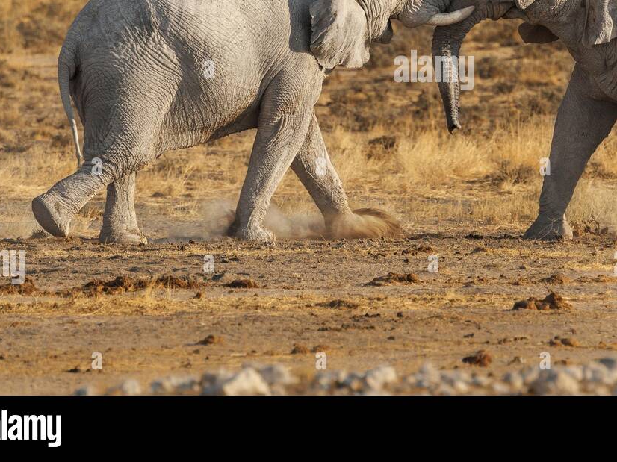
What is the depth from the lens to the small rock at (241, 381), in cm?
1563.3
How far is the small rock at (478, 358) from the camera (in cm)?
1834.4
